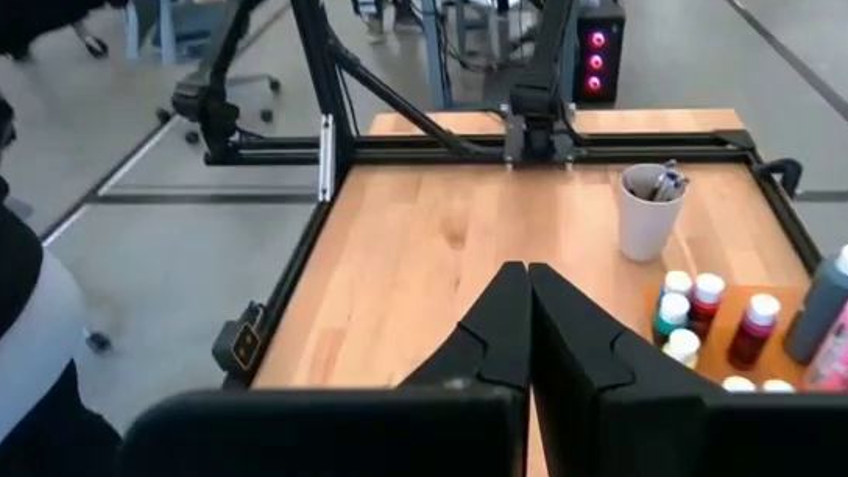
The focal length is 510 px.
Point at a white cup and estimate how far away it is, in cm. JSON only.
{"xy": [649, 217], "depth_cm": 66.0}
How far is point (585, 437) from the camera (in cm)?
6.5
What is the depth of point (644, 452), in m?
0.048
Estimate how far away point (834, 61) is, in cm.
301.3
